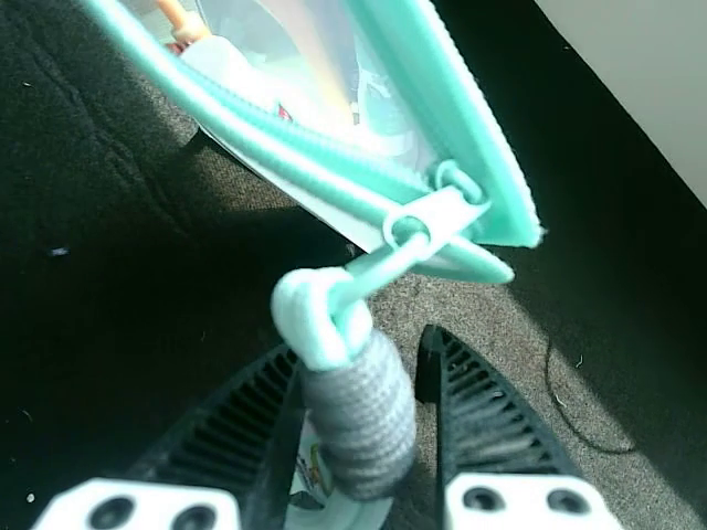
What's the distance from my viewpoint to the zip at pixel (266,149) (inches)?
About 3.5 inches
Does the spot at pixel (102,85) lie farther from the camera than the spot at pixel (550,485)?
Yes
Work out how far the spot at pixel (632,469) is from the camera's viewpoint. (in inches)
About 11.7 inches
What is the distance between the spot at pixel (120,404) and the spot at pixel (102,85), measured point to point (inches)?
About 6.6 inches
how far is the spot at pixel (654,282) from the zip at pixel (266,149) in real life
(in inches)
About 12.8 inches
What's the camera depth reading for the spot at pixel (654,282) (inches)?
About 13.1 inches
